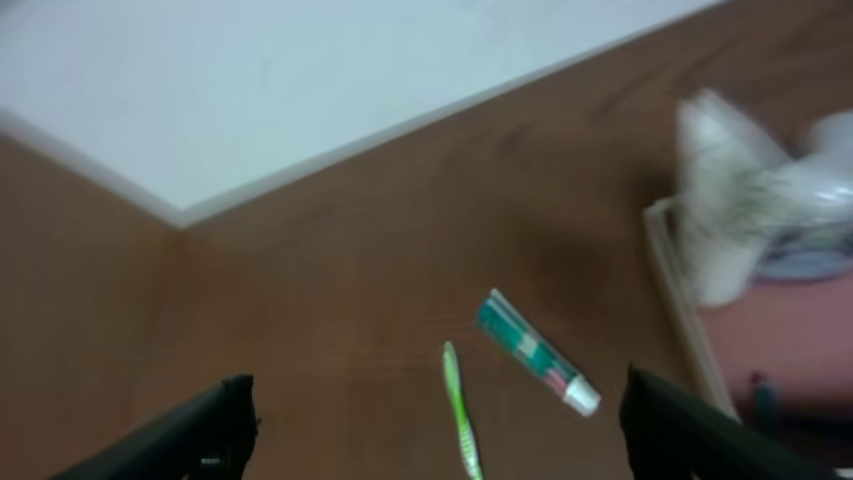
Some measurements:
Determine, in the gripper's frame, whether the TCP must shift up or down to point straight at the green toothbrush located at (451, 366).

Down.

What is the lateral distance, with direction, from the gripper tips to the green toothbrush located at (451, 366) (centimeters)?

Right 2.2 centimeters.

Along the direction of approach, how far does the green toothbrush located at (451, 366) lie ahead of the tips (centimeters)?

27.4 centimeters.

